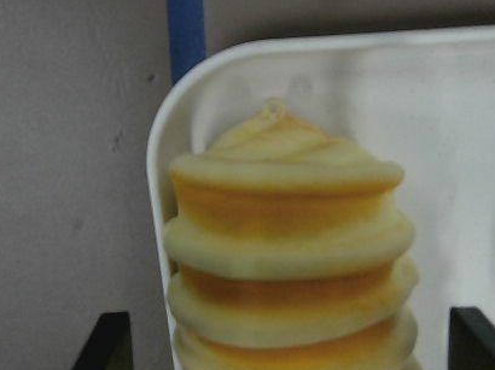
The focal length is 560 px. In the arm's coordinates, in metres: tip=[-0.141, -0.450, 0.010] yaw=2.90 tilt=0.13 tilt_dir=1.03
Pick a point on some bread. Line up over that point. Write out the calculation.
Bread: pixel (286, 244)
Where the gripper would land: (286, 325)
Gap right in the picture ≈ 0.000 m
Gap up in the picture ≈ 0.038 m
Picture right, in the arm's axes = (cos(yaw), sin(yaw)) = (cos(2.90), sin(2.90)) = (-0.971, 0.239)
Picture up, in the arm's axes = (-sin(yaw), cos(yaw)) = (-0.239, -0.971)
Move = gap right × picture right + gap up × picture up = 0.000 × (-0.971, 0.239) + 0.038 × (-0.239, -0.971) = (-0.009, -0.037) m
Target = tip + move = (-0.141, -0.450) + (-0.009, -0.037) = (-0.150, -0.487) m
Distance to move = √((-0.009)² + (-0.037)²) = 0.038 m
Lined up already (within 0.02 m)? 0.038 ≥ 0.02, so no
